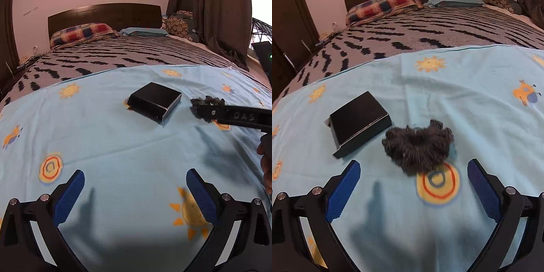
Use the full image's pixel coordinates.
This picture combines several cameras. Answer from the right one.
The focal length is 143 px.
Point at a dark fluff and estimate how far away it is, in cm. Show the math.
Position in the image: (418, 146)
Opposite edges: (386, 154), (453, 141)
Size in pixels = √((453 − 386)² + (154 − 141)²) = 68 px
Actual size ≈ 6.2 cm
Depth = focal length × actual size / size in pixels = 143 × 6.2 / 68 = 13.0 cm
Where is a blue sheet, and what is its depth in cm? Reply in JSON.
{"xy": [483, 101], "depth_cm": 16.5}
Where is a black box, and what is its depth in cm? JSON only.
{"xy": [360, 121], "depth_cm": 16.7}
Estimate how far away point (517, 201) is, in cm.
5.2
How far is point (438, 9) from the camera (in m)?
0.833
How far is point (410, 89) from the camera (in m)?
0.214
